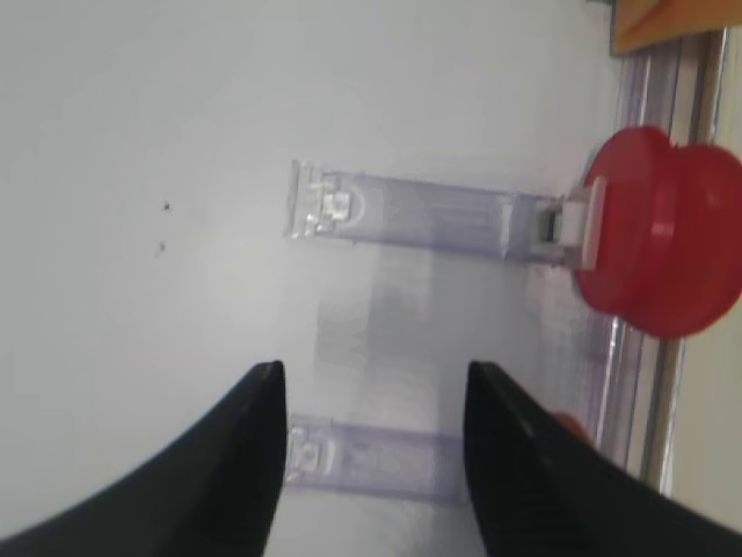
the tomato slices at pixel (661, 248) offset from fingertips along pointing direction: 10 centimeters
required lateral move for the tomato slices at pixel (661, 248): Right
